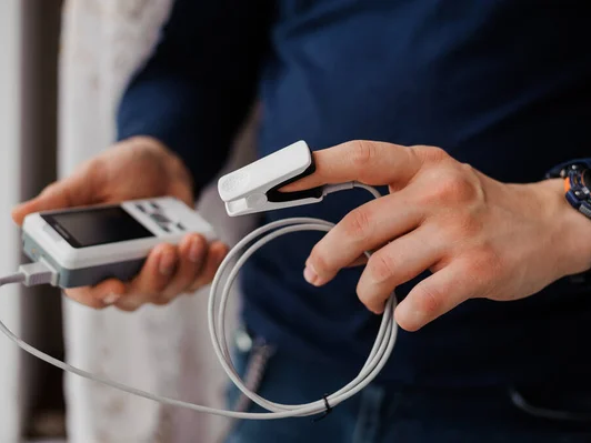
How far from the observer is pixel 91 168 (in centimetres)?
57

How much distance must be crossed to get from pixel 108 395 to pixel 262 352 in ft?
1.09

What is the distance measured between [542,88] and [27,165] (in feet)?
2.68

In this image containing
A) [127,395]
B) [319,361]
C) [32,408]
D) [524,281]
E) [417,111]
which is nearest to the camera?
[524,281]

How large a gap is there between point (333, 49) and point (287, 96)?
7cm

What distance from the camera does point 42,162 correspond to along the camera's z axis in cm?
107

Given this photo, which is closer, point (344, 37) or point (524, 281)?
point (524, 281)

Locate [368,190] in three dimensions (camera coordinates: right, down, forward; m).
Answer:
(0.05, -0.02, 0.40)

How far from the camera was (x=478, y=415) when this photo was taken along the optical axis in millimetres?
615

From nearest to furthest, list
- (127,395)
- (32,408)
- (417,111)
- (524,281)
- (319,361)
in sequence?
1. (524,281)
2. (417,111)
3. (319,361)
4. (127,395)
5. (32,408)

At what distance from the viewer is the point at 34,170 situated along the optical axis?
106cm

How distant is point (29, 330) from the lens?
3.62 ft

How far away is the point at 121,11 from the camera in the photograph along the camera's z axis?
830mm

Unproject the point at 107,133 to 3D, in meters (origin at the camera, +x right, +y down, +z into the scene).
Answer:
(-0.26, -0.12, 0.88)

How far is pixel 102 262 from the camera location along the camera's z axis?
47 centimetres

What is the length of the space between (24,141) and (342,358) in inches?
27.3

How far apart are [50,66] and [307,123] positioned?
0.68 metres

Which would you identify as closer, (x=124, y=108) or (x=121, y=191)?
(x=121, y=191)

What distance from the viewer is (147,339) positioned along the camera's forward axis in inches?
36.5

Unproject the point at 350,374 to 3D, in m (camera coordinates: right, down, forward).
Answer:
(0.05, 0.15, 0.63)

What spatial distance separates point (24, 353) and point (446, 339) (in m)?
0.74

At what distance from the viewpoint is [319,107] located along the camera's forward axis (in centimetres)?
58
